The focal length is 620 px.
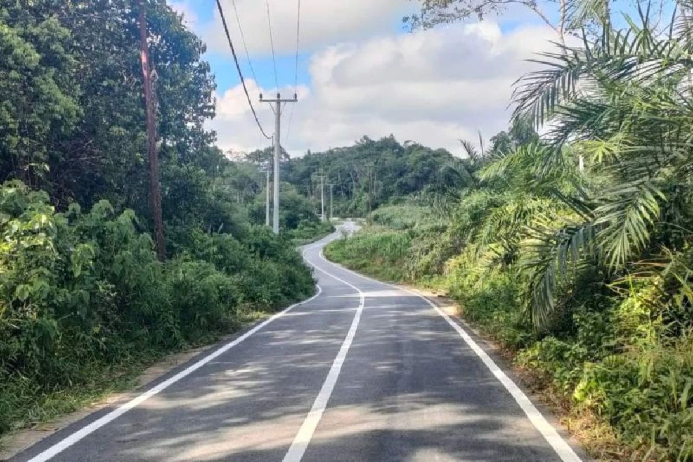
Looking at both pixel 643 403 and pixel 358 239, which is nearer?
pixel 643 403

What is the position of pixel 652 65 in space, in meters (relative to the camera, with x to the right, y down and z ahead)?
(3.66, -1.98, 7.46)

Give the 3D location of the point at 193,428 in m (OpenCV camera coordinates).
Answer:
(-1.44, 1.85, 5.84)

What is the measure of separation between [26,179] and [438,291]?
2085 centimetres

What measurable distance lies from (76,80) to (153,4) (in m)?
4.00

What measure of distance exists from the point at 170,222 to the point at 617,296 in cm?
1452

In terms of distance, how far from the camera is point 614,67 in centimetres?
768

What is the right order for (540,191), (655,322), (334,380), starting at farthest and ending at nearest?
1. (540,191)
2. (334,380)
3. (655,322)

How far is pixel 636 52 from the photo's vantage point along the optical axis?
24.7 ft

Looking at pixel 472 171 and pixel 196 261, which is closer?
pixel 196 261

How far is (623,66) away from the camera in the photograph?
765 centimetres

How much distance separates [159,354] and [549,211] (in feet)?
25.1

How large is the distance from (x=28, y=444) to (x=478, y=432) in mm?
4028

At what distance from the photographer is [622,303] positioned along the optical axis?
7324 millimetres

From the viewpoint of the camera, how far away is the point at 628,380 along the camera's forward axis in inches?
232

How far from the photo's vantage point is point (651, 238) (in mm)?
7480

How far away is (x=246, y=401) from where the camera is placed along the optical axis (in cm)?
692

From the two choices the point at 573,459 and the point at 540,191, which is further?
the point at 540,191

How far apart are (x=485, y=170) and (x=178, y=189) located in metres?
9.81

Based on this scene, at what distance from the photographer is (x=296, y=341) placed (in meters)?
11.6

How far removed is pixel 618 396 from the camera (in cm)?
571

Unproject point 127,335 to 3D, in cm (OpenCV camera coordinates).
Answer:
(-347, 165, 988)

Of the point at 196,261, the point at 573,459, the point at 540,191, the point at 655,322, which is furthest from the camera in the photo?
the point at 196,261
